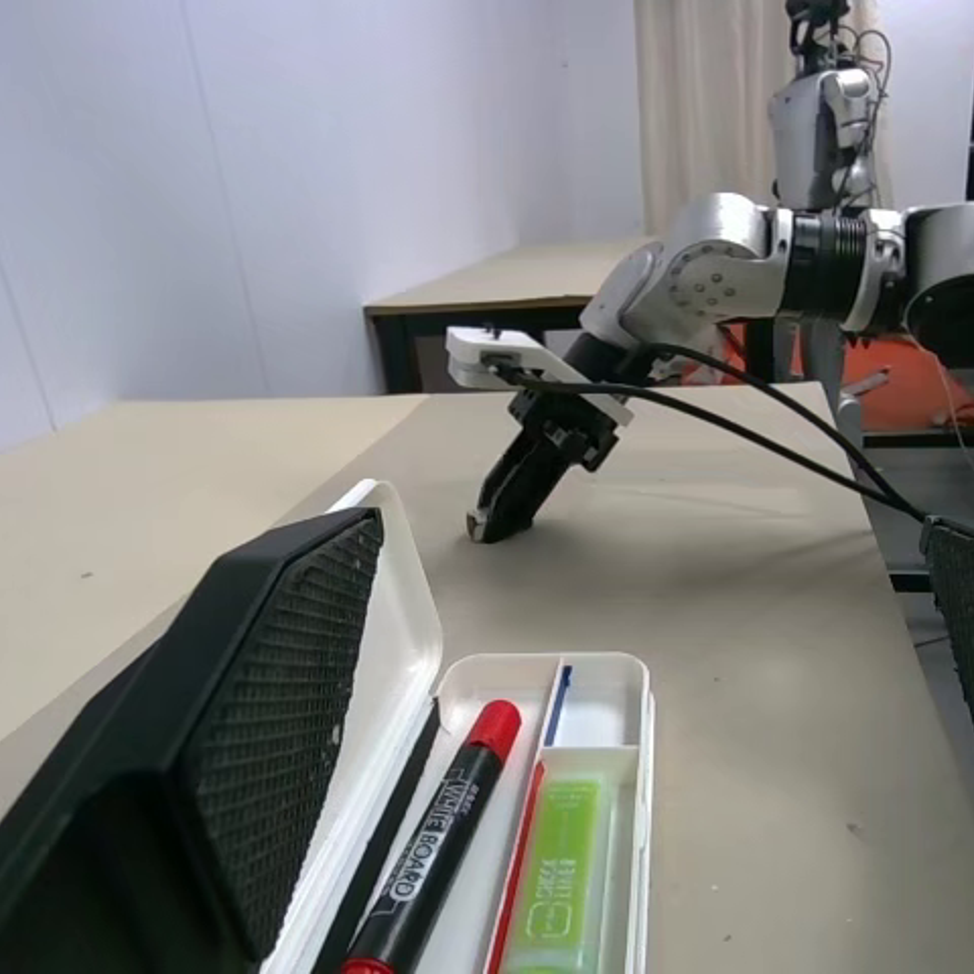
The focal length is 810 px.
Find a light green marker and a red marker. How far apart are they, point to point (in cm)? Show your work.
Light green marker: at (563, 883), depth: about 24.2 cm
Red marker: at (390, 942), depth: about 22.0 cm
Offset in the image plane: about 4.7 cm
Depth offset = 24.2 - 22.0 = 2.2 cm
Total distance = sqrt(offset in the image plane^2 + depth offset^2) = sqrt(4.7^2 + 2.2^2) = 5.2 cm
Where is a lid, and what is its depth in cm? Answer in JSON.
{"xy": [400, 660], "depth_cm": 34.5}
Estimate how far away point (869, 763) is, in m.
0.299
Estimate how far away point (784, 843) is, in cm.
26.5
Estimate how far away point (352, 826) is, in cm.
26.9
